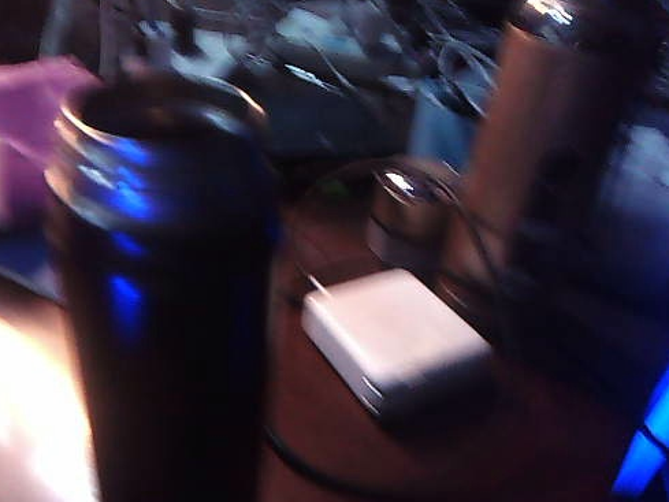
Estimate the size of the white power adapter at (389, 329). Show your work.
Physical size ≈ 8.9 cm
Edges: (351, 281), (443, 396)
Size in the image = √((443 - 351)² + (396 - 281)²) = 147 px
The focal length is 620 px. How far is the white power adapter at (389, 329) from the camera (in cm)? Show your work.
Depth = focal length · physical size / size in the image = 620 · 8.9 / 147 = 37.5 cm
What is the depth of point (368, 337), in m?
0.350
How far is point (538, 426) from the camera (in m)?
0.344
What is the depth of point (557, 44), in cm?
30.8
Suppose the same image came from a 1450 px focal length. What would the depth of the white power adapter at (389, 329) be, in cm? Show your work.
Depth = focal length · physical size / size in the image = 1450 · 8.9 / 147 = 87.8 cm
